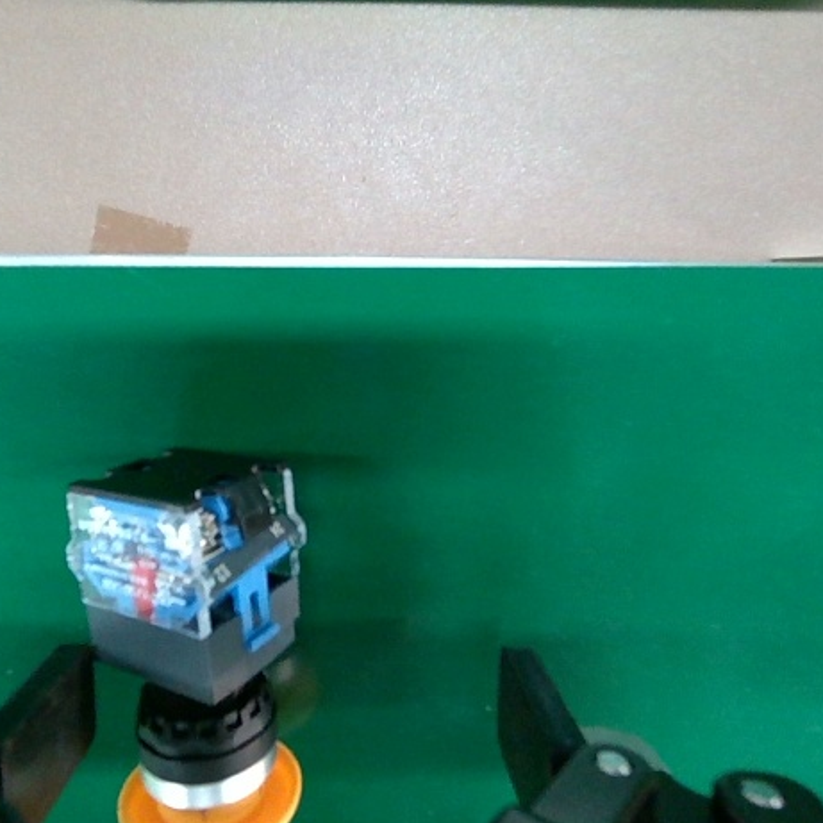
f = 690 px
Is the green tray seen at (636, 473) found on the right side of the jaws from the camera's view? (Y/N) Y
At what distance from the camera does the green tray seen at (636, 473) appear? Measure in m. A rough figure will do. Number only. 0.15
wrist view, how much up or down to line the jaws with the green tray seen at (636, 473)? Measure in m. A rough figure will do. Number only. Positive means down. -0.05
